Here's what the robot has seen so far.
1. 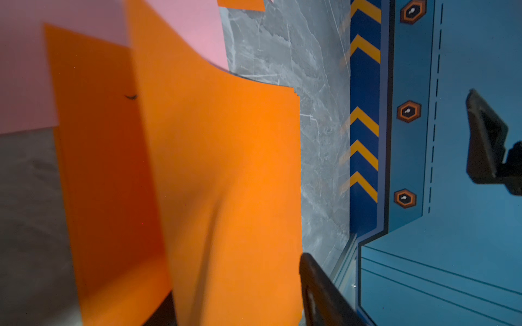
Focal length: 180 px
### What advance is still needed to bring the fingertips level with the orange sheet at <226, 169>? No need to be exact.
about 7 centimetres

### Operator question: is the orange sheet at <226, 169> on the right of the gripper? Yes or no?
no

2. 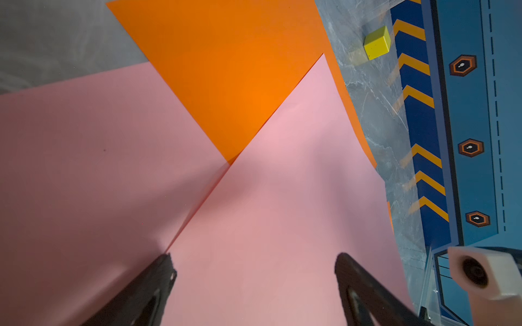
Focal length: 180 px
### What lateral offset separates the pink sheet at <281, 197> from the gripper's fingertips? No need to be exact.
right 2 centimetres

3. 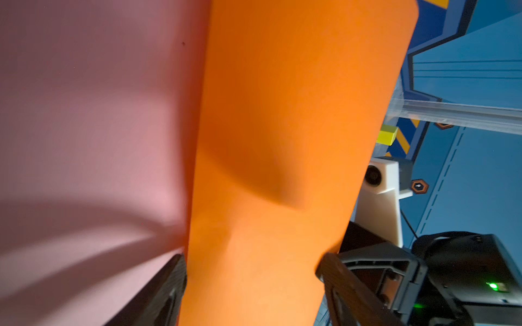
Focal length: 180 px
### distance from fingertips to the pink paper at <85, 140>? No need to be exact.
about 9 centimetres

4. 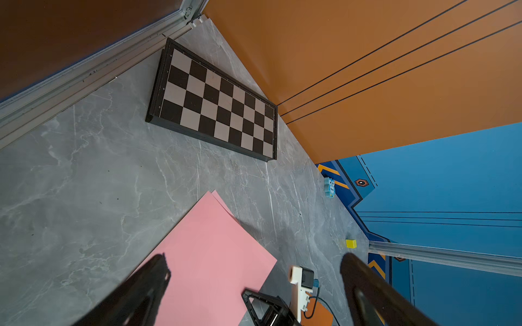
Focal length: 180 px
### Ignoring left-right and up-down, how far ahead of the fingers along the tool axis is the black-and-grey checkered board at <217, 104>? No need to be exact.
about 35 centimetres

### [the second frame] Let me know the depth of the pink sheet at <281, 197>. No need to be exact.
about 16 centimetres

